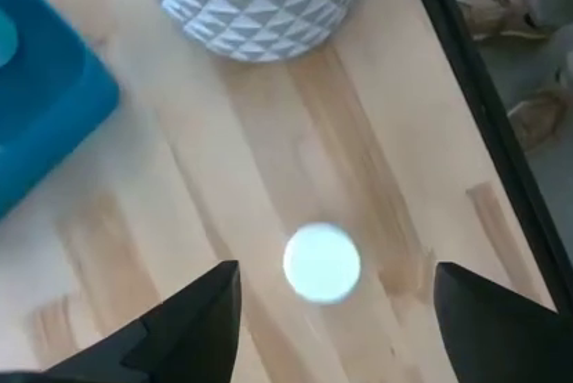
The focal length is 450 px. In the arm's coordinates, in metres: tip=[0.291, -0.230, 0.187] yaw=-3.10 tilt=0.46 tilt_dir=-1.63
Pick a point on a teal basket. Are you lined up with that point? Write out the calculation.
Teal basket: at (36, 104)
Spot straight below the gripper: (310, 266)
Error right in the picture ~ -0.172 m
Error up in the picture ~ 0.102 m
Picture right, in the arm's axes = (cos(yaw), sin(yaw)) = (cos(-3.10), sin(-3.10)) = (-0.999, -0.042)
Picture up, in the arm's axes = (-sin(yaw), cos(yaw)) = (0.042, -0.999)
Move = error right * picture right + error up * picture up = -0.172 * (-0.999, -0.042) + 0.102 * (0.042, -0.999) = (0.176, -0.095) m
New position = tip + move = (0.291, -0.230) + (0.176, -0.095) = (0.467, -0.325) m
Distance to move = sqrt(0.176**2 + (-0.095)**2) = 0.200 m
Lined up (within 0.02 m)? 0.200 >= 0.02, so no
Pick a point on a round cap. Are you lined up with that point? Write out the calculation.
Round cap: at (321, 256)
Spot straight below the gripper: (310, 266)
Error right in the picture ~ 0.005 m
Error up in the picture ~ 0.005 m
Picture right, in the arm's axes = (cos(yaw), sin(yaw)) = (cos(-3.10), sin(-3.10)) = (-0.999, -0.042)
Picture up, in the arm's axes = (-sin(yaw), cos(yaw)) = (0.042, -0.999)
Move = error right * picture right + error up * picture up = 0.005 * (-0.999, -0.042) + 0.005 * (0.042, -0.999) = (-0.005, -0.005) m
New position = tip + move = (0.291, -0.230) + (-0.005, -0.005) = (0.286, -0.235) m
Distance to move = sqrt((-0.005)**2 + (-0.005)**2) = 0.007 m
Lined up (within 0.02 m)? 0.007 < 0.02, so yes
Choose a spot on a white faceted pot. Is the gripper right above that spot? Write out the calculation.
White faceted pot: at (260, 6)
Spot straight below the gripper: (310, 266)
Error right in the picture ~ -0.023 m
Error up in the picture ~ 0.113 m
Picture right, in the arm's axes = (cos(yaw), sin(yaw)) = (cos(-3.10), sin(-3.10)) = (-0.999, -0.042)
Picture up, in the arm's axes = (-sin(yaw), cos(yaw)) = (0.042, -0.999)
Move = error right * picture right + error up * picture up = -0.023 * (-0.999, -0.042) + 0.113 * (0.042, -0.999) = (0.028, -0.112) m
New position = tip + move = (0.291, -0.230) + (0.028, -0.112) = (0.319, -0.342) m
Distance to move = sqrt(0.028**2 + (-0.112)**2) = 0.115 m
Lined up (within 0.02 m)? 0.115 >= 0.02, so no
